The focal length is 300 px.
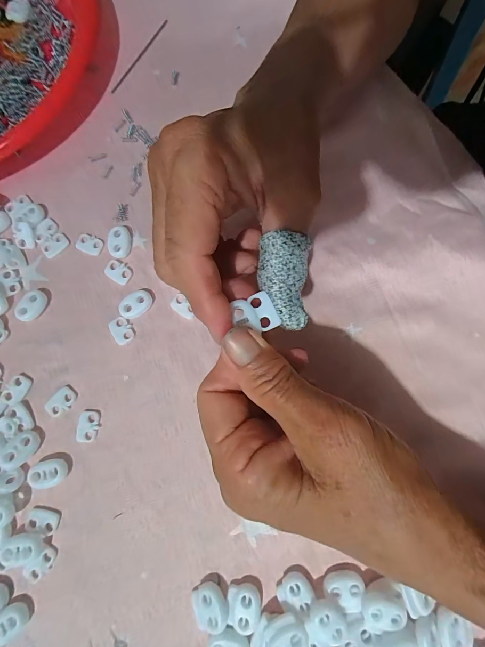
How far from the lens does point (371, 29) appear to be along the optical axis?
19.1 cm

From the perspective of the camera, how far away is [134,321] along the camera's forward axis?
200 mm

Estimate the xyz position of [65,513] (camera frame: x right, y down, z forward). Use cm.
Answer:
(-10.4, 11.1, 17.5)

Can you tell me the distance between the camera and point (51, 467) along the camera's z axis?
0.177m

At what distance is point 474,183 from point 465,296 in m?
0.103

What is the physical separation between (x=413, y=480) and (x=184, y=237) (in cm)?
12.2

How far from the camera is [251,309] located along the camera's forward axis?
141 millimetres

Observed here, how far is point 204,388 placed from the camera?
0.140 m

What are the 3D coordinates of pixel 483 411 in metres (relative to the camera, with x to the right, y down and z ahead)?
(0.147, 0.054, 0.183)

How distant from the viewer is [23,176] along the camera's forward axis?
0.219m

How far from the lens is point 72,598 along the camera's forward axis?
0.546ft

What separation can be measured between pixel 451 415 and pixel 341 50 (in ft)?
0.768

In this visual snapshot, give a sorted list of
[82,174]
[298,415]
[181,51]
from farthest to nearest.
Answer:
[181,51] > [82,174] > [298,415]

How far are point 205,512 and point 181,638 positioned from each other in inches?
2.43

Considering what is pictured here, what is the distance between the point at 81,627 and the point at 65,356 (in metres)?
0.151

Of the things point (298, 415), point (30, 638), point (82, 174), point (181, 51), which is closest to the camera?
point (298, 415)

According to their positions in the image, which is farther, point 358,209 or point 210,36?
point 210,36

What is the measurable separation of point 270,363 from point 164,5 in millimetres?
313

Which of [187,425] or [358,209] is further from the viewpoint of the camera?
[358,209]

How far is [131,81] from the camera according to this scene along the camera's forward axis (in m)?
0.238

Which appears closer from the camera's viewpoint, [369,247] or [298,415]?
[298,415]

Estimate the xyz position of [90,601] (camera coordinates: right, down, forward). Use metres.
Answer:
(-0.084, 0.154, 0.166)

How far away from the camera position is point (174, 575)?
0.551ft
